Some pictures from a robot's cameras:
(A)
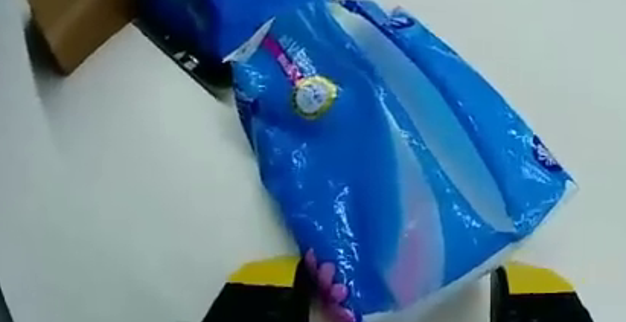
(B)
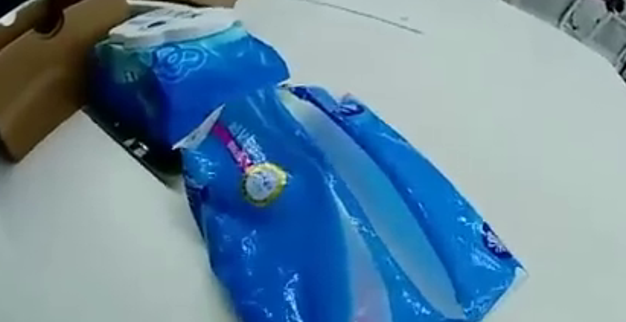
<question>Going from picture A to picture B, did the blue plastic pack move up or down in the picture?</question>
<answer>Down.</answer>
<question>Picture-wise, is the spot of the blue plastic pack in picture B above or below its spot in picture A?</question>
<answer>Below.</answer>
